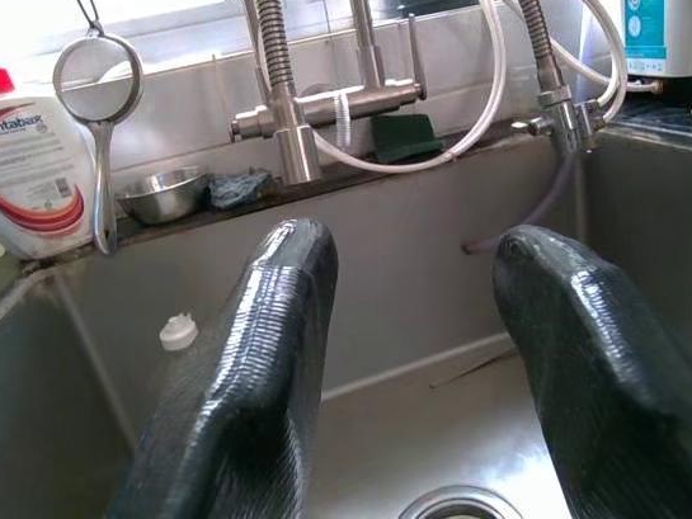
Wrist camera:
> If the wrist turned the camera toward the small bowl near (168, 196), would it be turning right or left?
left
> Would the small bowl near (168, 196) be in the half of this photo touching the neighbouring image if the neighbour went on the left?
yes
